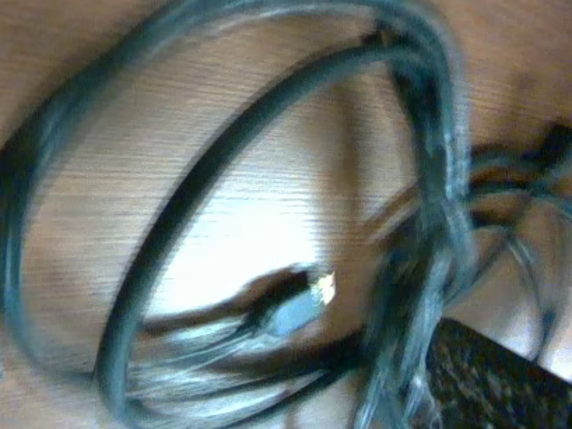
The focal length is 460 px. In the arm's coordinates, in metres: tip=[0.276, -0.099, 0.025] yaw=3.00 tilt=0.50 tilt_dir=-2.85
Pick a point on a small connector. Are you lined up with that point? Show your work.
Small connector: pixel (290, 305)
Where the gripper would land: (157, 266)
Error right in the image ≈ 0.047 m
Error up in the image ≈ -0.025 m
Image right, in the arm's axes = (cos(yaw), sin(yaw)) = (cos(3.00), sin(3.00)) = (-0.990, 0.141)
Image up, in the arm's axes = (-sin(yaw), cos(yaw)) = (-0.141, -0.990)
Move = error right × image right + error up × image up = 0.047 × (-0.990, 0.141) + (-0.025) × (-0.141, -0.990) = (-0.043, 0.031) m
New position = tip + move = (0.276, -0.099) + (-0.043, 0.031) = (0.233, -0.068) m
Distance to move = √((-0.043)² + 0.031²) = 0.053 m
Lined up (within 0.02 m)? 0.053 ≥ 0.02, so no
